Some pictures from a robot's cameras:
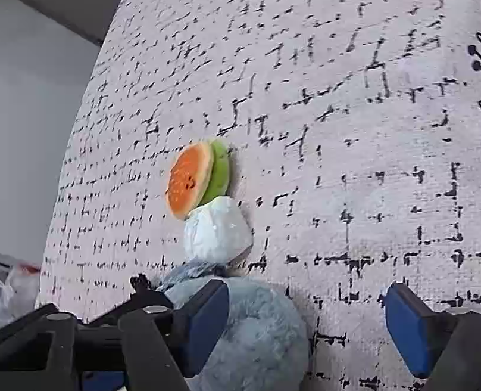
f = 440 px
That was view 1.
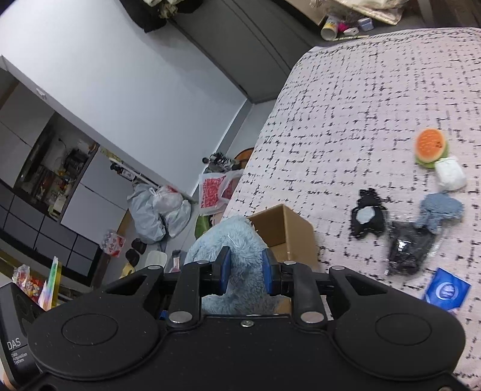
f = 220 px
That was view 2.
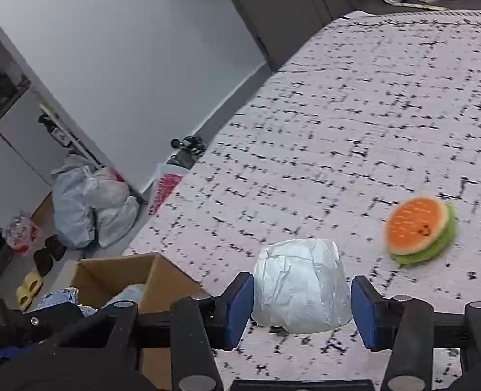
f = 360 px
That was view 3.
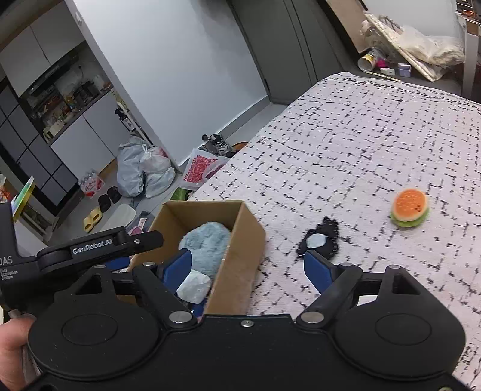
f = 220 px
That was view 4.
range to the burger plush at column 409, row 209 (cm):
23.7
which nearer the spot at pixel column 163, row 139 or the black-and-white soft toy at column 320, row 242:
black-and-white soft toy at column 320, row 242
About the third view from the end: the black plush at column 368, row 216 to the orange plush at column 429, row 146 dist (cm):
13.6
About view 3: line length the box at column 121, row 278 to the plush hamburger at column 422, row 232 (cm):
31.8
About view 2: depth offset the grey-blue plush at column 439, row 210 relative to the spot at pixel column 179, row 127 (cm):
-116.9
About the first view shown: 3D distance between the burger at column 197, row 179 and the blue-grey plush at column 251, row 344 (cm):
14.3
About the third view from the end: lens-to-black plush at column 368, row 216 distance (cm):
26.9
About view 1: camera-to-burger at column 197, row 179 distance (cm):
31.3
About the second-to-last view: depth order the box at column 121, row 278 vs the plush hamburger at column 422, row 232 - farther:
box
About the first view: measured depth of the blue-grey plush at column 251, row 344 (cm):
19.9
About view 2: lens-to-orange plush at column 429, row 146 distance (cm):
22.3
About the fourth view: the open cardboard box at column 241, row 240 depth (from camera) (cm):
26.9
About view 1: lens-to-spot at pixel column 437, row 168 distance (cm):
20.5
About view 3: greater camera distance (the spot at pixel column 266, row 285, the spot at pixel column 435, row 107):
spot at pixel column 435, row 107
